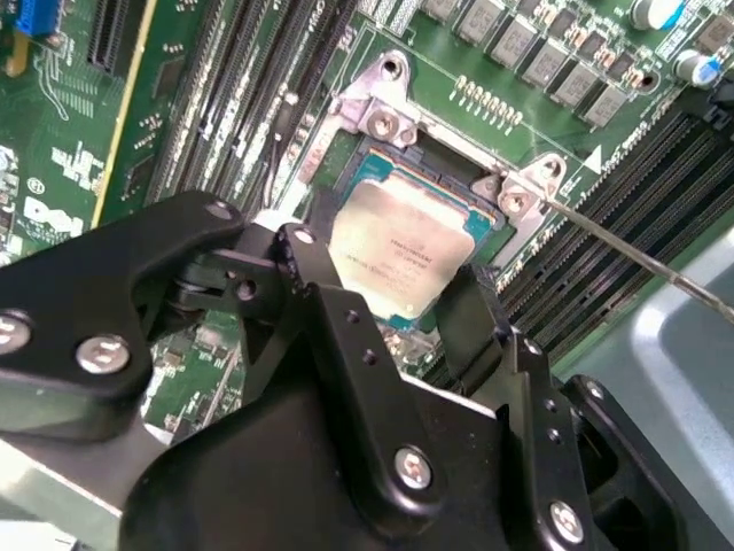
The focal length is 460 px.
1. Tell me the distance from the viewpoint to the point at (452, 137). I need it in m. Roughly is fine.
0.13 m
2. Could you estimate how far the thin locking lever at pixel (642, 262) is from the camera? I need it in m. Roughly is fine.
0.10 m
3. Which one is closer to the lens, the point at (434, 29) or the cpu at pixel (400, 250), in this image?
the point at (434, 29)
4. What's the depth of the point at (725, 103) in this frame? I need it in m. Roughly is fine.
0.11 m
